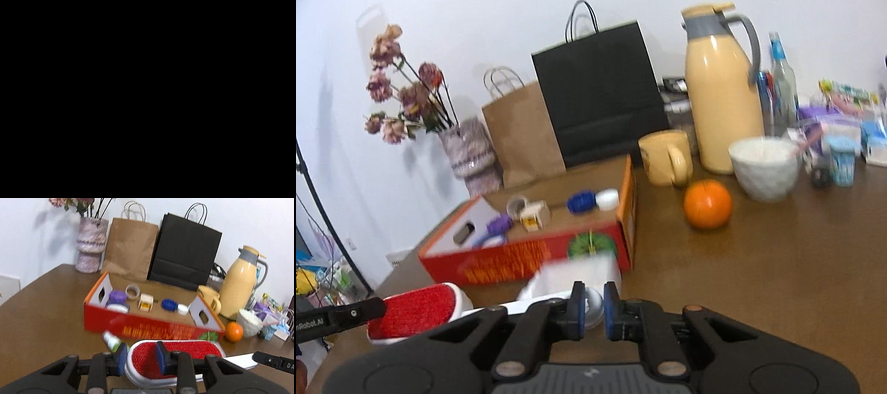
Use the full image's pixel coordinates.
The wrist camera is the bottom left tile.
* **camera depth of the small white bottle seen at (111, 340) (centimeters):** 29.5
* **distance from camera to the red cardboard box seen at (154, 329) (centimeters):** 32.9
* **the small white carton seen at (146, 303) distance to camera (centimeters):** 46.7
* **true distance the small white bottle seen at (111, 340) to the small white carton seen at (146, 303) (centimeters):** 20.1
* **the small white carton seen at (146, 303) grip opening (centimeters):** 4.1
